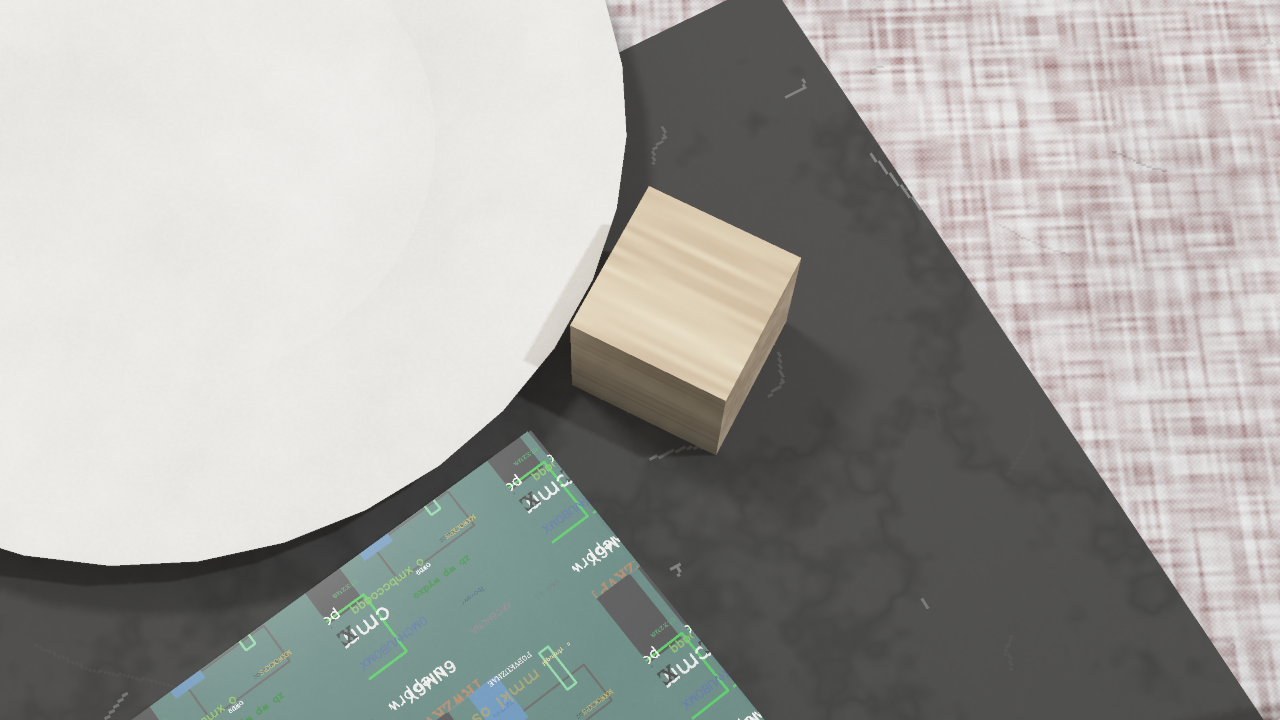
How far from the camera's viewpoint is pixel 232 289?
0.534 meters

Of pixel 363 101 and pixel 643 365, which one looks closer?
pixel 643 365

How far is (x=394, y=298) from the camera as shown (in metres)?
0.532

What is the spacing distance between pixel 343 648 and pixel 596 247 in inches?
4.81

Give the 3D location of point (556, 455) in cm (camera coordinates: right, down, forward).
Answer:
(-2.2, 2.5, 52.4)

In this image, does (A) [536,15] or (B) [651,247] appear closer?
(B) [651,247]

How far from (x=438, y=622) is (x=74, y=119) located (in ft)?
0.585

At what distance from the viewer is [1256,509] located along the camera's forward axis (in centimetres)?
52.3

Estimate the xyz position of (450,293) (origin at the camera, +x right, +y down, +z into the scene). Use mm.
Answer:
(-49, -17, 528)

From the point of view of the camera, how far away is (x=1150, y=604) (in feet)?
1.684

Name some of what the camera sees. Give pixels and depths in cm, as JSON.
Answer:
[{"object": "cube", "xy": [682, 319], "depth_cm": 49.3}]

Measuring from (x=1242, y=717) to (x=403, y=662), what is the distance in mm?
208

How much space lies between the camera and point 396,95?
555mm

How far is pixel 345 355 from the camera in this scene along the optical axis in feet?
1.722

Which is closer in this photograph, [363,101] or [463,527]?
[463,527]

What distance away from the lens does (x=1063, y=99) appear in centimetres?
56.5

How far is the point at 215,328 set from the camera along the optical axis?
0.530 metres

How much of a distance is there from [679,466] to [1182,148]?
168mm
